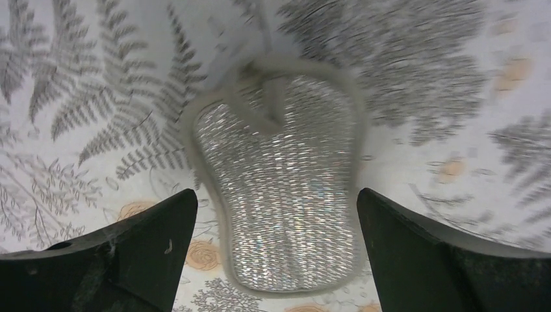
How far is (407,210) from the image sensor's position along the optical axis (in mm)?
112

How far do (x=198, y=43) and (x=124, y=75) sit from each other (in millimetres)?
41

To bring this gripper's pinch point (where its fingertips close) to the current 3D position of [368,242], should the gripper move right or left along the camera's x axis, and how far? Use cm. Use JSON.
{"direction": "right", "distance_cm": 4.3}

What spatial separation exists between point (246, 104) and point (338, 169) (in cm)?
6.5

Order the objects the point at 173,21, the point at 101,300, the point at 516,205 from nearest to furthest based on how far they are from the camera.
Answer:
1. the point at 101,300
2. the point at 173,21
3. the point at 516,205

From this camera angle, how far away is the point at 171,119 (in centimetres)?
14.9

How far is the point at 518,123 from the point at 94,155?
23.9cm

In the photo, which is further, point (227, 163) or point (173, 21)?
point (227, 163)

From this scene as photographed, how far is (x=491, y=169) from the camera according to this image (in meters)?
0.17

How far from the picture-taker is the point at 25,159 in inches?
6.16

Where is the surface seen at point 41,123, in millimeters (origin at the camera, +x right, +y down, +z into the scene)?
(-126, -19, 148)

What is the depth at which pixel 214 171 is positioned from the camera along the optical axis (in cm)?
16.2

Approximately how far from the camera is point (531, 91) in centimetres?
14.9

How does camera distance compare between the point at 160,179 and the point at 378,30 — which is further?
the point at 160,179

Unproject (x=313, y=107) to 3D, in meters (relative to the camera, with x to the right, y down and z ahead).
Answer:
(0.018, -0.027, 0.147)

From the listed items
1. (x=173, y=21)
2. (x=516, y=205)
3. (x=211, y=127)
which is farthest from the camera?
(x=516, y=205)

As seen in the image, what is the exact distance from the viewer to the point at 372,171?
0.17 metres

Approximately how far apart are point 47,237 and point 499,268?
9.20 inches

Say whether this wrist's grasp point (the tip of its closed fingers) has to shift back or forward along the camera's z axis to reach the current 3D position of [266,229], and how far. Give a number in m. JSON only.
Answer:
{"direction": "forward", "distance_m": 0.032}

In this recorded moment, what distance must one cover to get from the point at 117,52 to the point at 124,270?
10.3 cm

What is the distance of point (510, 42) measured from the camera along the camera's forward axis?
0.450ft

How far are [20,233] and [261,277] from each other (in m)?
0.16

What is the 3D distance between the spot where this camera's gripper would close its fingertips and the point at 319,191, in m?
0.03

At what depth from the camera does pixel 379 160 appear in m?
0.16

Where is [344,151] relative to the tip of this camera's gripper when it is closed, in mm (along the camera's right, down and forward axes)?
(39, -23, 10)

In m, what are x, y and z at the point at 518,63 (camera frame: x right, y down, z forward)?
(0.122, -0.049, 0.142)

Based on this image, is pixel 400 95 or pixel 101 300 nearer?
pixel 101 300
